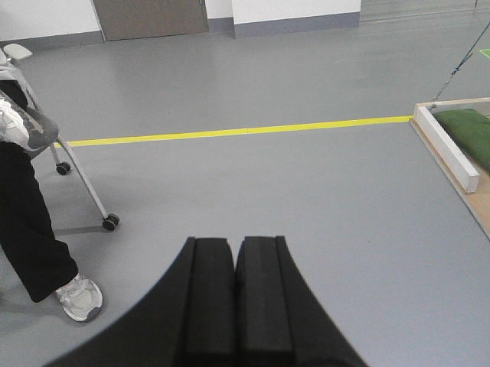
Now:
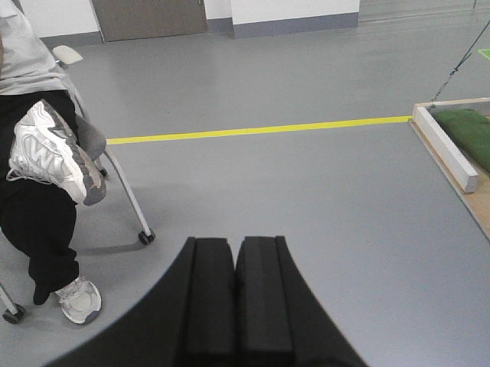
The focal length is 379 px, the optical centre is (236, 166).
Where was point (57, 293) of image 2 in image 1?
[57, 291]
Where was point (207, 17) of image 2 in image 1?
[208, 17]
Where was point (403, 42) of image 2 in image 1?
[404, 42]
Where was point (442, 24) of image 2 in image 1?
[444, 24]
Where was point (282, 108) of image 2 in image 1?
[282, 107]
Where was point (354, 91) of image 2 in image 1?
[354, 90]
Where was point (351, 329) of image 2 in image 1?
[350, 329]
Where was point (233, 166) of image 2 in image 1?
[232, 165]
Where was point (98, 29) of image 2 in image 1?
[99, 29]
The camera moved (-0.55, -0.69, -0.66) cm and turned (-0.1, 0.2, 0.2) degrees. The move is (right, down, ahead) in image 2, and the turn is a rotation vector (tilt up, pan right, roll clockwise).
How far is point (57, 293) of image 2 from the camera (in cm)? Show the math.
Same point in image 1: (57, 291)
Lens distortion: small
Corrected for the turn = (57, 291) rotated by (0.1, -0.2, -0.2) degrees = (56, 291)
Shift in y = 291 - 293 = -2 px, too small to triangulate
Depth ≈ 113.8 cm
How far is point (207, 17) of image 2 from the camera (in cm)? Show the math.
Same point in image 1: (208, 17)
Lens distortion: small
Corrected for the turn = (208, 17) rotated by (0.1, -0.2, -0.2) degrees = (206, 16)
Shift in x = 206 - 207 = -1 px, too small to triangulate
Depth ≈ 318.0 cm
